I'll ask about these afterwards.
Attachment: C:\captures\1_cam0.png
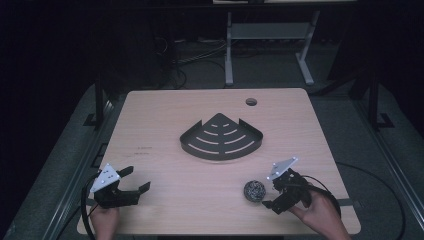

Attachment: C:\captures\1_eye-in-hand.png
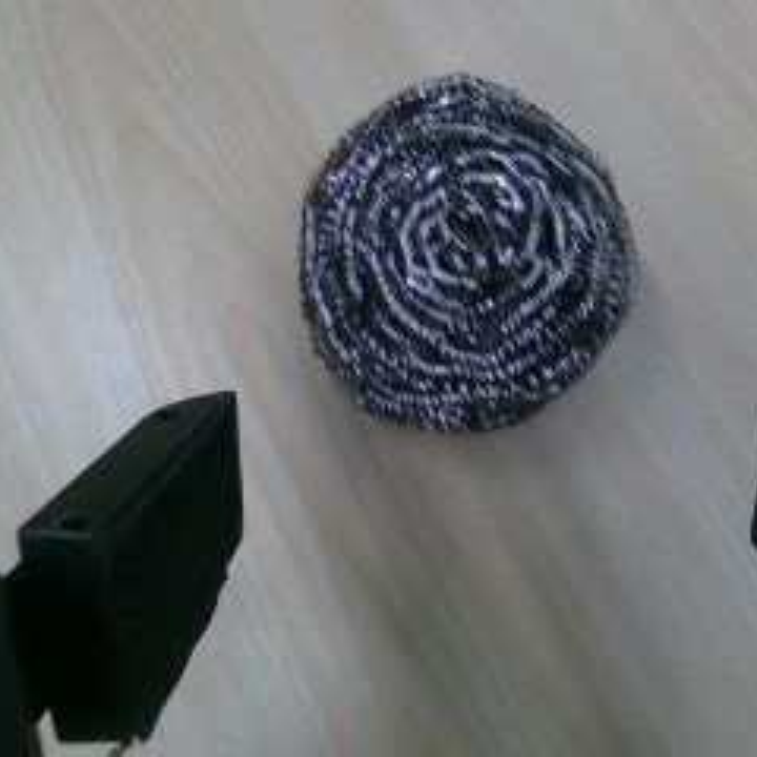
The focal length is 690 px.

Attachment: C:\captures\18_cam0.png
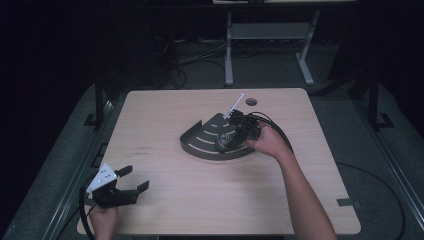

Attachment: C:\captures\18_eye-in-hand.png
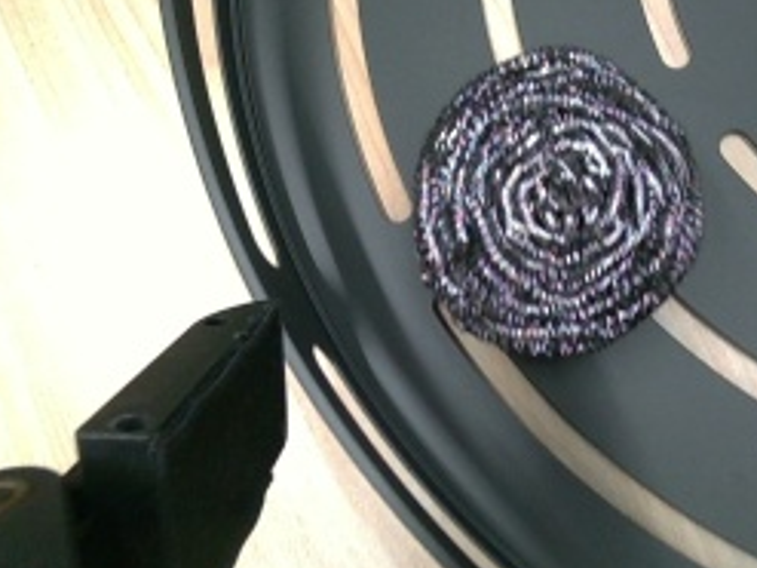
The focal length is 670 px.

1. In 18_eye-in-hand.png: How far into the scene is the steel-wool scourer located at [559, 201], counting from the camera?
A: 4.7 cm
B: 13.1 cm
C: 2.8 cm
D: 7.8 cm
B
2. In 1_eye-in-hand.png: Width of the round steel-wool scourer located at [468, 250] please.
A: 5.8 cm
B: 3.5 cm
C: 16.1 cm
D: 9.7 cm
A
